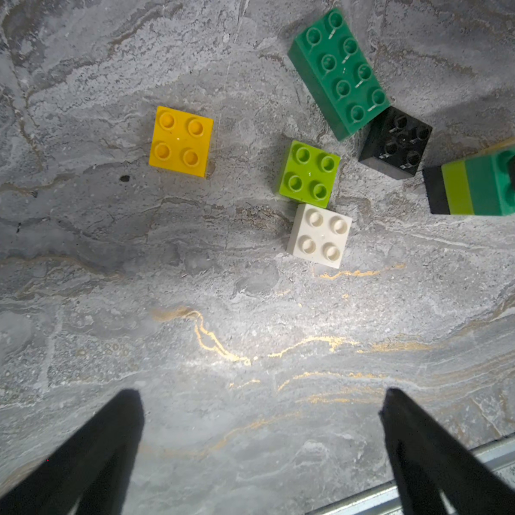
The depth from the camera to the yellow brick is 0.166 m.
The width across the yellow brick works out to 0.032 m.
